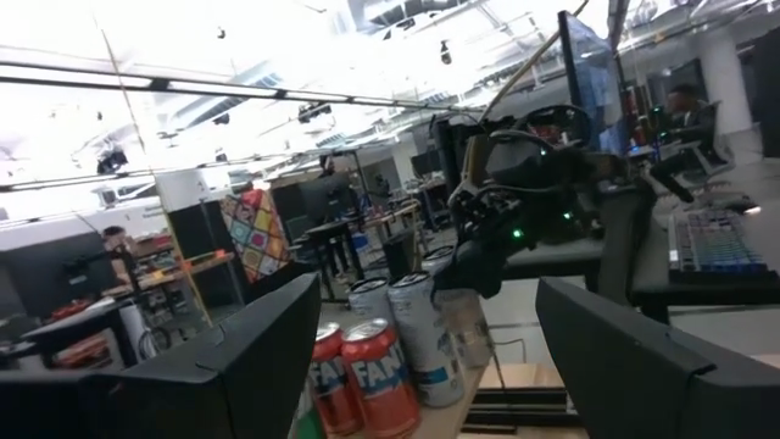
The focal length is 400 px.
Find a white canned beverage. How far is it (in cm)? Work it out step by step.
Pixel: (367, 293)
Edge pixels: (351, 306), (387, 300)
Apparent span = √((387 - 351)² + (306 - 300)²) = 36 px
Actual span ≈ 4.5 cm
Depth = focal length × actual span / apparent span = 400 × 4.5 / 36 = 50.0 cm
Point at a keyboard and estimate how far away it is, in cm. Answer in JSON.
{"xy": [713, 256], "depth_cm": 78.2}
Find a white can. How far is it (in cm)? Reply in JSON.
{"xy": [458, 304], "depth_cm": 51.4}
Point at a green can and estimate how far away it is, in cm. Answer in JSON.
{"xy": [307, 415], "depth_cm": 39.8}
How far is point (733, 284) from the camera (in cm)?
71.2
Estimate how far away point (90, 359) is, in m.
3.80
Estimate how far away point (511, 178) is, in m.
0.43
